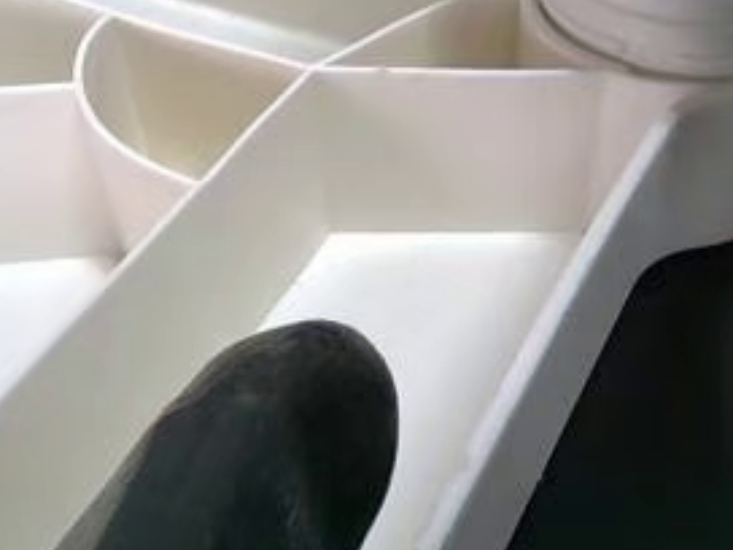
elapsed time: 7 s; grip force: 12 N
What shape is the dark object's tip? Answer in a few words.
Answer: Rounded, like a blunt fingertip
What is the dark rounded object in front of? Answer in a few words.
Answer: A white molded structure with ribs
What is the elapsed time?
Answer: The elapsed time is 7 seconds.
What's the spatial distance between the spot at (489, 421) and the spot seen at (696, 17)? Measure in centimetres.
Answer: 7.3 cm.
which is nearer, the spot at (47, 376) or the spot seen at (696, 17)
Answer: The spot at (47, 376).
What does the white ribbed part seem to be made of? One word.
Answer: Plastic
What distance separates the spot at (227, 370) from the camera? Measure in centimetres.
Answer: 9.5 cm.
